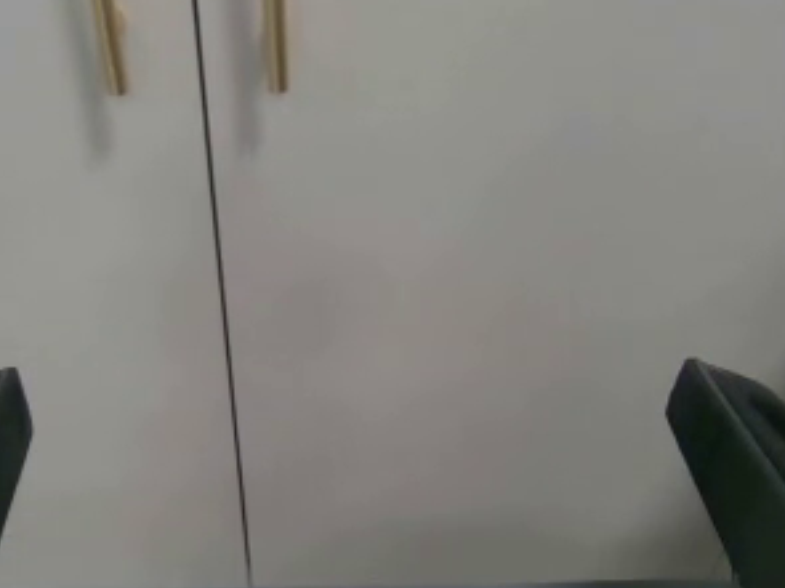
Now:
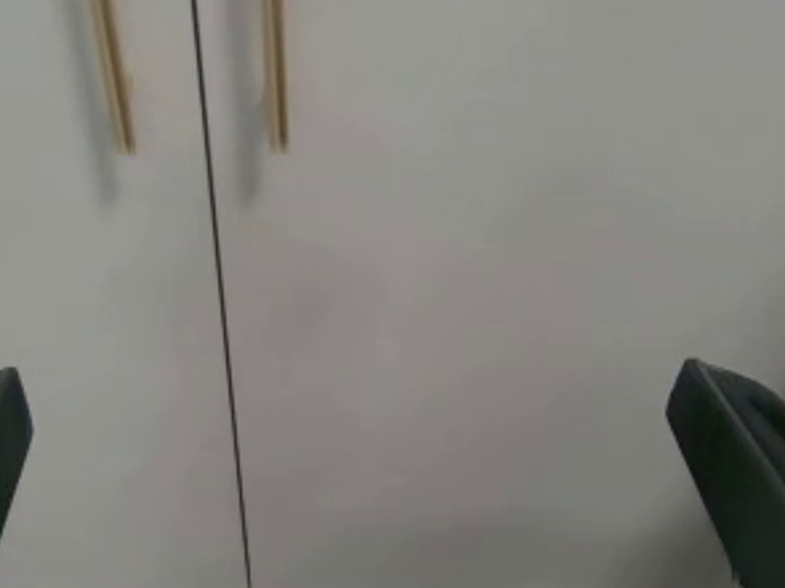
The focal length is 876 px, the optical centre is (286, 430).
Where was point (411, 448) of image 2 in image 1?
[414, 421]
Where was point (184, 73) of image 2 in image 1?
[180, 19]
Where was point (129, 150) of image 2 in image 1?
[122, 101]
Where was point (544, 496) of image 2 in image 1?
[550, 471]
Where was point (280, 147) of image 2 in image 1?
[279, 92]
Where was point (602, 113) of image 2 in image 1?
[615, 63]
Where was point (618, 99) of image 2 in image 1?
[632, 48]
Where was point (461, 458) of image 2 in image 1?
[466, 432]
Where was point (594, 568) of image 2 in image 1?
[602, 546]
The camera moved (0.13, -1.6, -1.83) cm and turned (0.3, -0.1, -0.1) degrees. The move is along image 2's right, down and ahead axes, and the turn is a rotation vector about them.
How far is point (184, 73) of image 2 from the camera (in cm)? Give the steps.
Match in image 1: (180, 19)
Lens distortion: small
With the camera's turn undone = (180, 19) rotated by (-0.3, 0.1, 0.1) degrees = (183, 24)
Shift in y = 24 - 73 = -49 px
Pixels from centre = 24 - 430 = -406 px
Depth = (focal length * move down - pixels from centre * move ahead) / shift = (876 * (-1.6) - (-406) * (-1.83)) / (-49) = (-1401.6 - 742.98) / (-49) = -2144.58 / (-49) = 43.8 cm
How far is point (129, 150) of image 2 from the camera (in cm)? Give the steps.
Match in image 1: (122, 101)
Lens distortion: small
With the camera's turn undone = (122, 101) rotated by (-0.3, 0.1, 0.1) degrees = (124, 106)
Shift in y = 106 - 150 = -44 px
Pixels from centre = 106 - 430 = -324 px
Depth = (focal length * move down - pixels from centre * move ahead) / shift = (876 * (-1.6) - (-324) * (-1.83)) / (-44) = (-1401.6 - 592.92) / (-44) = -1994.52 / (-44) = 45.3 cm
